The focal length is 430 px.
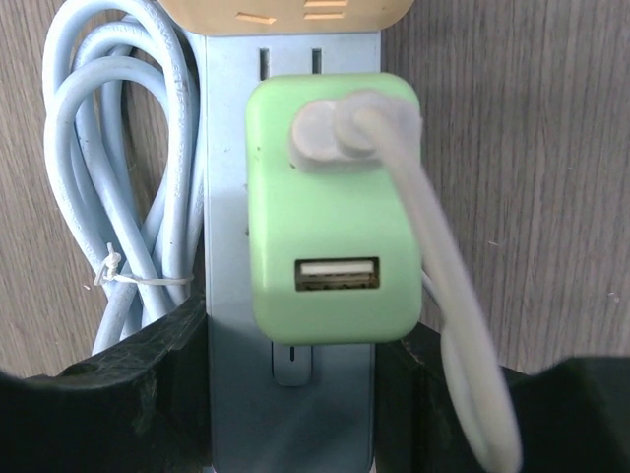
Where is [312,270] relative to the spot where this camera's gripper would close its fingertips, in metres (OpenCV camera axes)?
(0.007, -0.015, -0.082)

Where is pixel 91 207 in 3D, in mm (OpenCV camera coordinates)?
(-73, -9, 136)

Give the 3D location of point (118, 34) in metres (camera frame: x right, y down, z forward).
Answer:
(-0.060, -0.061, 0.128)

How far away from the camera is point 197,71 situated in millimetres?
131

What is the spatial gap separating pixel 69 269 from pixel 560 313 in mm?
195

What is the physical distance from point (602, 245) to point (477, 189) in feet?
0.158

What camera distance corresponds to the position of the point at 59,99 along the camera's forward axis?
0.121m

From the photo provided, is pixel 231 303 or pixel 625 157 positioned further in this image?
pixel 625 157

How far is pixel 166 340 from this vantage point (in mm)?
91

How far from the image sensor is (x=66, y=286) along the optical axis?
177 millimetres

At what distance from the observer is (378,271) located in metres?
0.068

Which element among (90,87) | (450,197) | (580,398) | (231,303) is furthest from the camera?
(450,197)

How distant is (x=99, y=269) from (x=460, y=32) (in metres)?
0.138

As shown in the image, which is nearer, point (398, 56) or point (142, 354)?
point (142, 354)

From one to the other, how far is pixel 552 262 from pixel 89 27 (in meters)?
0.179

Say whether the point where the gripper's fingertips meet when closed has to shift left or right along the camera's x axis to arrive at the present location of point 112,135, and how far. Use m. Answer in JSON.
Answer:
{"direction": "left", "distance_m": 0.061}

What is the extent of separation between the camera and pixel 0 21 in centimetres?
14.7

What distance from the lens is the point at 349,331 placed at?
0.069 meters

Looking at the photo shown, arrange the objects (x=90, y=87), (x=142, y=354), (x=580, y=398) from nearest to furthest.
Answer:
(x=580, y=398), (x=142, y=354), (x=90, y=87)

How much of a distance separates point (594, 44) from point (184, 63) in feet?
0.410

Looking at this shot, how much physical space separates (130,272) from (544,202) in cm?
14.4

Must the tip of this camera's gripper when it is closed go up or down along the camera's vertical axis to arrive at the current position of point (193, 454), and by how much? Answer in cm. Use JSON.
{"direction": "down", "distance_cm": 2.7}

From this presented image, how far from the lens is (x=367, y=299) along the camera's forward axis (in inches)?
2.68

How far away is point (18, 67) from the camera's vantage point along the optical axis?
151mm

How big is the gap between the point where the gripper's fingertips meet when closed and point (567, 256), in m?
0.098

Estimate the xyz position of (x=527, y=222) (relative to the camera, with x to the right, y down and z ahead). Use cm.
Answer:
(7.4, -0.5, 15.0)

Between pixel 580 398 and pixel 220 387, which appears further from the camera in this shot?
pixel 220 387
